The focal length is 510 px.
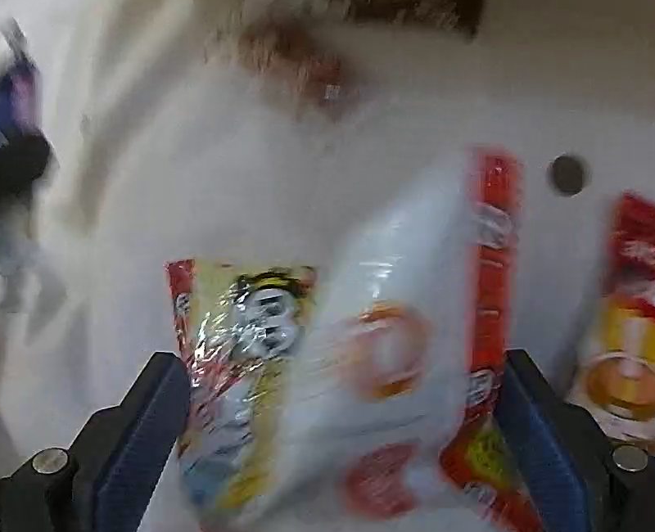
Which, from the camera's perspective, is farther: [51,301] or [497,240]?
[51,301]

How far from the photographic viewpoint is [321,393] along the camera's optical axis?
10.0 cm

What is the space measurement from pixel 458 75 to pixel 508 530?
11.5 centimetres

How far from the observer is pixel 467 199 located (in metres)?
0.093

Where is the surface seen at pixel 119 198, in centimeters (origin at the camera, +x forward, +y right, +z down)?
(18.5, -8.2, -2.5)

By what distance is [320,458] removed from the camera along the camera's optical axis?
0.102 m

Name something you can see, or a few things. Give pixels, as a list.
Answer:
- yellow pack (237, 331)

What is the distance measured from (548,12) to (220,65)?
107mm

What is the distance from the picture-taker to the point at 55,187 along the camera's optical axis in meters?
0.203

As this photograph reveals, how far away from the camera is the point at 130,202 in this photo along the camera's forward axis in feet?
0.598

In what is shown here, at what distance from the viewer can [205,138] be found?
0.164 m

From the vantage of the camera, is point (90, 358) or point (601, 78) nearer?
point (601, 78)

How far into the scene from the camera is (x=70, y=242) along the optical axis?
7.90 inches

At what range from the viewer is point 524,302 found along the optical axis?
11.8 centimetres

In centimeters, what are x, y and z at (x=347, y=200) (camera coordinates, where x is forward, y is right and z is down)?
(14.0, 0.6, -1.8)

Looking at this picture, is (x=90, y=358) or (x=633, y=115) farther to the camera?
(x=90, y=358)

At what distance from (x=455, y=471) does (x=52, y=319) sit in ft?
0.619
